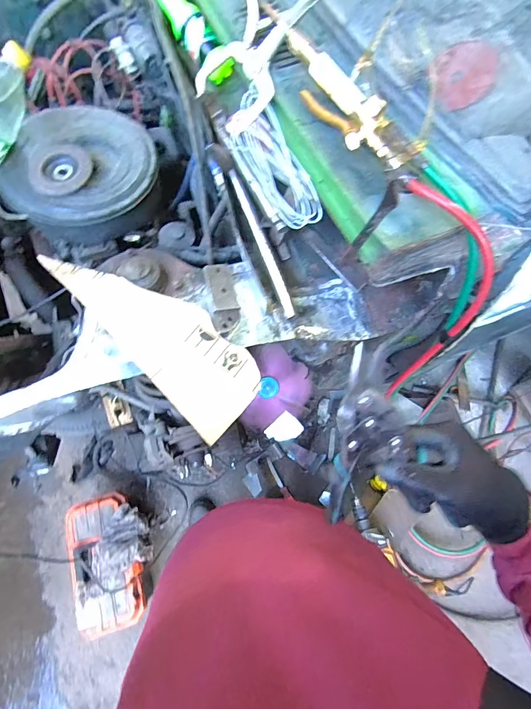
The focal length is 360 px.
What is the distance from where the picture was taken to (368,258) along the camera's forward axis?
538 mm

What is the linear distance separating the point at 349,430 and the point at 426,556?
140.0 cm

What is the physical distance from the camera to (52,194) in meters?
0.565

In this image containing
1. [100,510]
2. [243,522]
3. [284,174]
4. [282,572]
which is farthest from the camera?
[100,510]

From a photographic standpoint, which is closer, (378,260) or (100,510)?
(378,260)

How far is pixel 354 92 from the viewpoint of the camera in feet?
1.692

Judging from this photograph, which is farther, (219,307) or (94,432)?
(94,432)

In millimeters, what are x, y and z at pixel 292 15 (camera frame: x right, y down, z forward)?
(41, -521, 567)

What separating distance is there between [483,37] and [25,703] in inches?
80.27

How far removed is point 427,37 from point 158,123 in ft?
2.026

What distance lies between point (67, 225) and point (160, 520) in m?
1.150

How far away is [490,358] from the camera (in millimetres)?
1677

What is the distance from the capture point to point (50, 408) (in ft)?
1.825

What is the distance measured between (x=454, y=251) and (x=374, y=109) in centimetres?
22.8

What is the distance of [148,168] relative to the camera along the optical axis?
2.003ft

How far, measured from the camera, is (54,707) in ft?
3.878

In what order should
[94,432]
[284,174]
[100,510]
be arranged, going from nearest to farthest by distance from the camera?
[284,174]
[100,510]
[94,432]

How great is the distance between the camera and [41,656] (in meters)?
1.218

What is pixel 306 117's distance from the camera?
56.2cm

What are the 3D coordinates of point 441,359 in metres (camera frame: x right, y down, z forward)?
(0.795, 0.023, 1.631)

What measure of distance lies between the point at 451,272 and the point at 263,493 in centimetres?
111.6

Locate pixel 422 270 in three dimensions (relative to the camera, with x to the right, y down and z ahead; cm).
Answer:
(23.3, -12.3, 53.7)

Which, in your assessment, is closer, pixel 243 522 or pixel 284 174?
pixel 243 522
